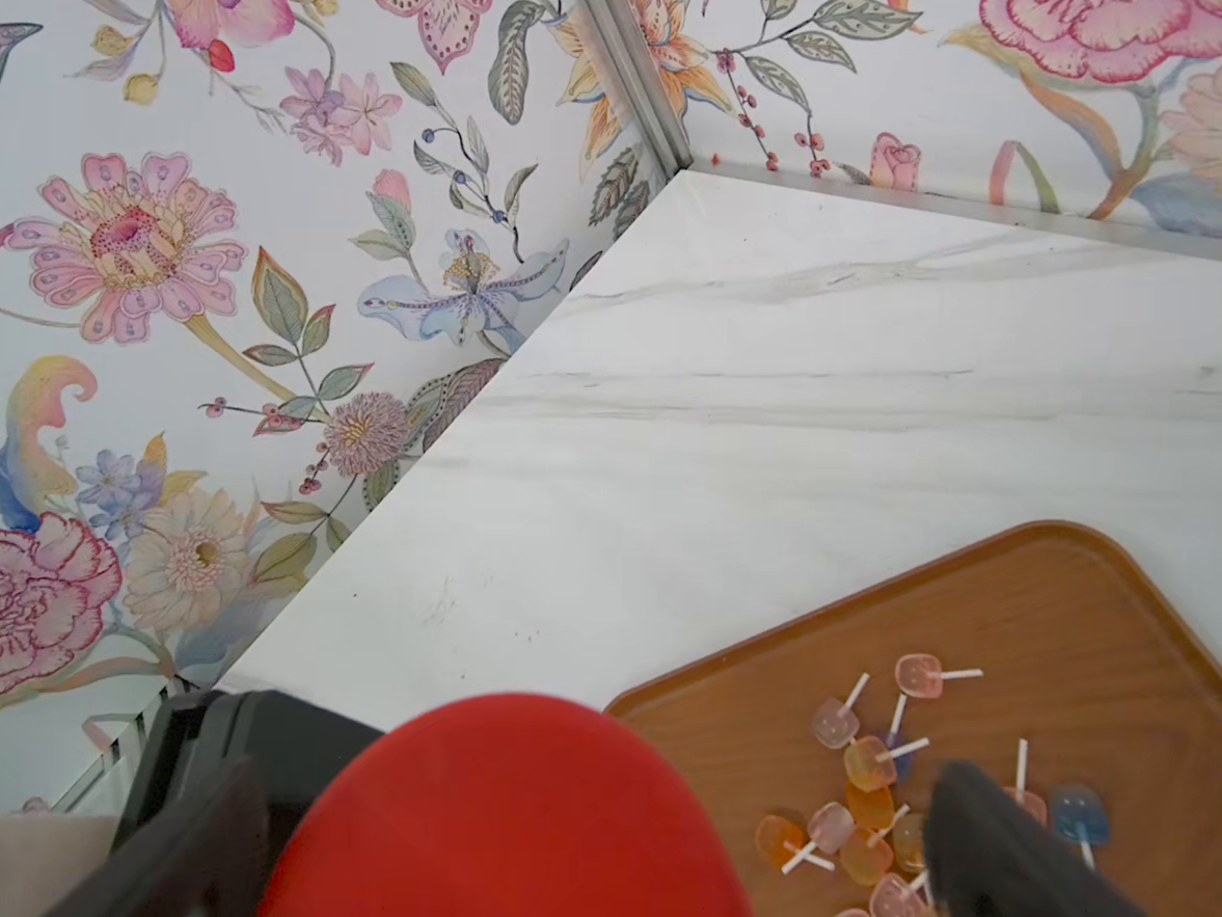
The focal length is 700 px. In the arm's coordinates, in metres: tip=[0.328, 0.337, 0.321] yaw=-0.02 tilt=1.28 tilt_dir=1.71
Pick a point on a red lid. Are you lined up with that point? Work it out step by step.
Red lid: pixel (503, 899)
Going straight down, the gripper lands at: (598, 815)
Gap right in the image: about -0.006 m
Gap up in the image: about -0.011 m
Image right, in the arm's axes = (cos(yaw), sin(yaw)) = (cos(-0.02), sin(-0.02)) = (1.000, -0.020)
Image up, in the arm's axes = (-sin(yaw), cos(yaw)) = (0.020, 1.000)
Move = gap right * image right + gap up * image up = -0.006 * (1.000, -0.020) + (-0.011) * (0.020, 1.000) = (-0.006, -0.011) m
Goal = tip + move = (0.328, 0.337) + (-0.006, -0.011) = (0.322, 0.326) m
Length of the move = sqrt((-0.006)^2 + (-0.011)^2) = 0.013 m
Lined up (within 0.02 m)? 0.013 < 0.02, so yes
